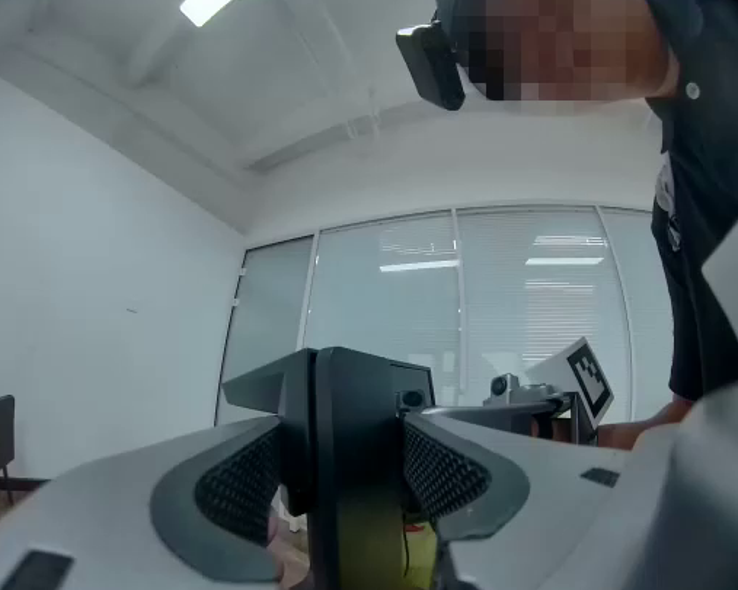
<question>Given 2 feet, is the surface at (355, 312) nearer the camera than that? Answer yes or no.</question>
<answer>no</answer>
<question>If I'm looking through this camera, how far away is the surface at (157, 271)? No need to be exact.</question>
<answer>4 feet</answer>
<question>How far does the surface at (460, 311) lie from the point of view of this shot? No need to be exact.</question>
<answer>4 feet</answer>
<question>In this picture, how far from the camera is the surface at (310, 105)? No need to be exact.</question>
<answer>5 feet</answer>
<question>Which is nearer to us in this shot, the surface at (185, 420) or the surface at (513, 357)?</question>
<answer>the surface at (513, 357)</answer>
<question>What's the camera depth reading for the surface at (280, 108)? No need to be exact.</question>
<answer>5 feet</answer>
<question>Compute the norm of the vector from the surface at (513, 357) to the surface at (280, 108). No need to be exact.</question>
<answer>9 feet</answer>
<question>how far is it the surface at (157, 271) to the surface at (185, 420)
No need to be exact.</question>
<answer>4 feet</answer>
